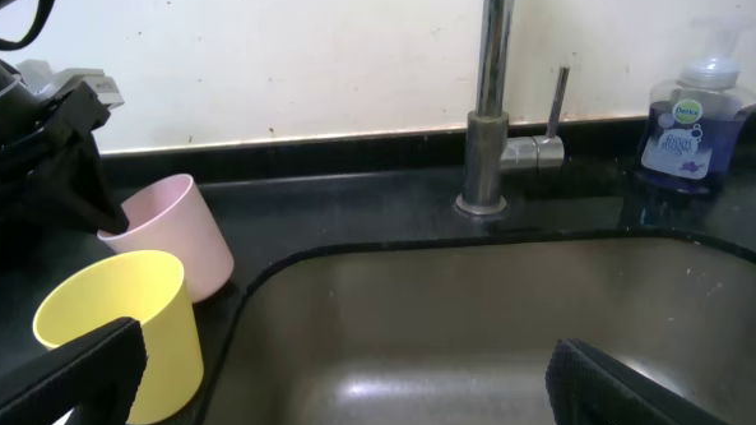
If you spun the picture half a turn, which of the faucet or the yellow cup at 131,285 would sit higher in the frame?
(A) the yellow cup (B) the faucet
(A)
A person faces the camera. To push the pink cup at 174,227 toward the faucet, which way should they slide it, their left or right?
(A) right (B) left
(B)
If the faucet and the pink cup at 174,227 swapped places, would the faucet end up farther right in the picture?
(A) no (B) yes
(A)
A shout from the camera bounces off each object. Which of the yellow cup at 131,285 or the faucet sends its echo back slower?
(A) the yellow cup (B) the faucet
(B)
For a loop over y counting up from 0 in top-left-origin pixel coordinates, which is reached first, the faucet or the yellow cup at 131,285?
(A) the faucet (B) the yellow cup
(A)
